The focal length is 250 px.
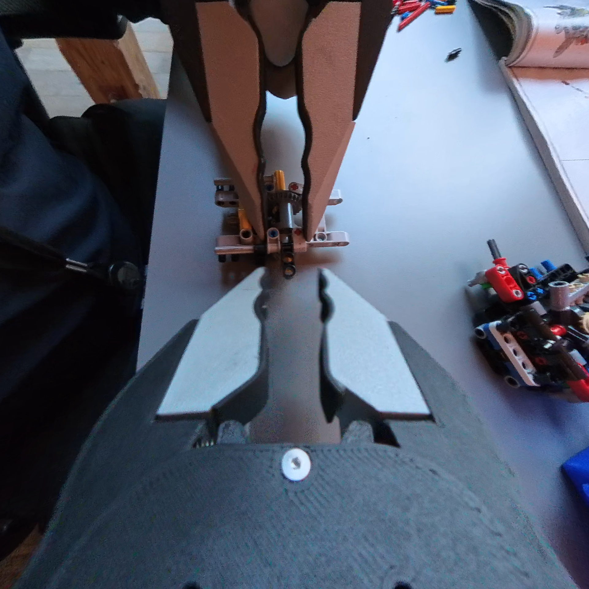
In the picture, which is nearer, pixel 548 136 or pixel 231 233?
pixel 231 233

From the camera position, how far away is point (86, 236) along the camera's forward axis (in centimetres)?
20.5

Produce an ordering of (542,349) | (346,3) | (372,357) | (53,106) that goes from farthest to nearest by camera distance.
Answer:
(53,106) > (542,349) > (346,3) > (372,357)

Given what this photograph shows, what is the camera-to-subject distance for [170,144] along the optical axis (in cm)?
19.7

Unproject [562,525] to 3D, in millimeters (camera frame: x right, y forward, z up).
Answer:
(146, 135, -126)

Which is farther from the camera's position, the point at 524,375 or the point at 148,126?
the point at 148,126

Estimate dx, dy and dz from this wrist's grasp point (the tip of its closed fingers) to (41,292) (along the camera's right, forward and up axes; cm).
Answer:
(-17.0, 1.4, -1.3)

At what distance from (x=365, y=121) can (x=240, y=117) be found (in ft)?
0.506

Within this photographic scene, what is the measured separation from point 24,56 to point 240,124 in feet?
6.372

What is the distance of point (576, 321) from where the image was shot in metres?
0.141

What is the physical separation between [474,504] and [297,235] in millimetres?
135

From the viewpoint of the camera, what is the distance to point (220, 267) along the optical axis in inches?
6.61

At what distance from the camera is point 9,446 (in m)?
0.196

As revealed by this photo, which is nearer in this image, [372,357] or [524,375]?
[372,357]

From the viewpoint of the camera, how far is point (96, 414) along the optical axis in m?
0.215

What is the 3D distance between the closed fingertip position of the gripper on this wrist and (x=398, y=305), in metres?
0.076

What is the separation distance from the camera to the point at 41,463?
0.664 feet

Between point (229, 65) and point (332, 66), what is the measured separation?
4.6cm

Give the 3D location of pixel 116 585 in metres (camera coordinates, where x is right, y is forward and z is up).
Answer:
(-0.026, 0.036, -0.043)

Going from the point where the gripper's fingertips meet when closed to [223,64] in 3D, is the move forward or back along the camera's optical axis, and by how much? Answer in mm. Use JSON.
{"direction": "back", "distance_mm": 44}

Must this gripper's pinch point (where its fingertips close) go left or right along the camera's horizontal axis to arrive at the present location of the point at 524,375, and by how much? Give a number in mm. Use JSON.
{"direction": "right", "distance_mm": 131}

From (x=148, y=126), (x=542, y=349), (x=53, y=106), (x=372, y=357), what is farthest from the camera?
(x=53, y=106)

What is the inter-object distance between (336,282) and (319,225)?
6.1 centimetres

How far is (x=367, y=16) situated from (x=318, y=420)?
0.193m

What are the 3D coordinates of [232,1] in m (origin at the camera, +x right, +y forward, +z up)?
(-0.027, 0.108, 0.128)

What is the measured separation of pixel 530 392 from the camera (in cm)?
15.6

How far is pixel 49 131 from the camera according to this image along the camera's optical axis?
0.298m
